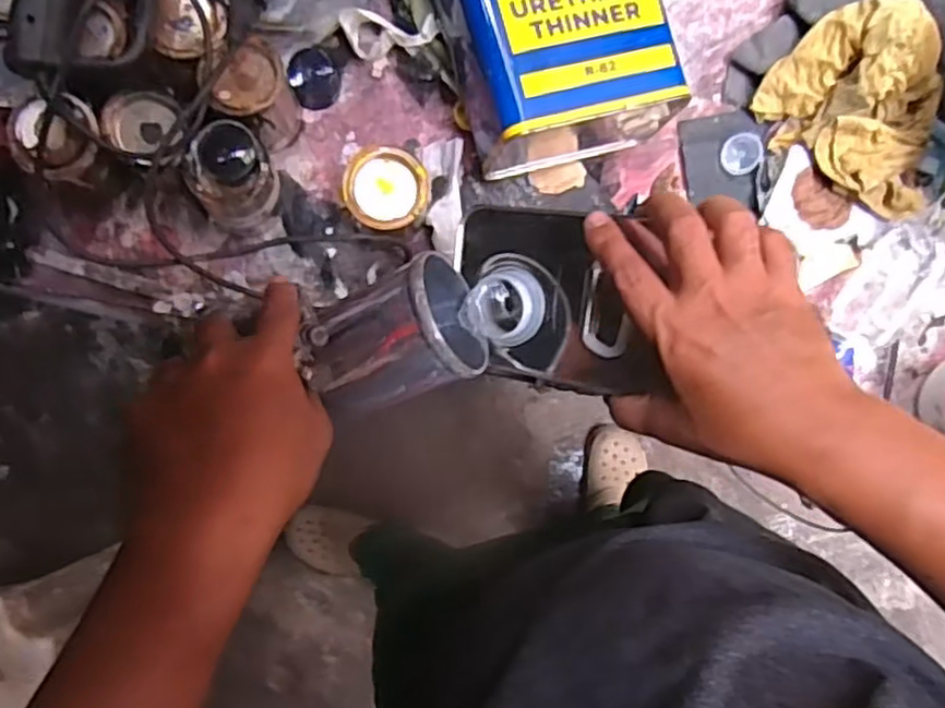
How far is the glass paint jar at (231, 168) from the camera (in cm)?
64.7
